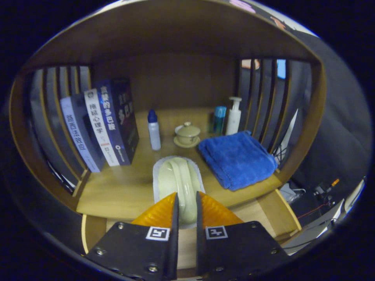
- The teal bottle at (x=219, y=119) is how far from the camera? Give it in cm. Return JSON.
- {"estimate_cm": 40.9}
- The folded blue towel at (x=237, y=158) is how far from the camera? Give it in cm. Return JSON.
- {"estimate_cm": 27.9}
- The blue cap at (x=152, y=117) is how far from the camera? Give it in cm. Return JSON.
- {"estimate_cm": 33.6}
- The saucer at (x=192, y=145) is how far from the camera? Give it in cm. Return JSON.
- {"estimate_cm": 39.2}
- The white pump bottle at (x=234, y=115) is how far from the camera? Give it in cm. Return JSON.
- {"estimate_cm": 41.4}
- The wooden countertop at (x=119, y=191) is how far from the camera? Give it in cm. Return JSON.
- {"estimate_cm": 24.0}
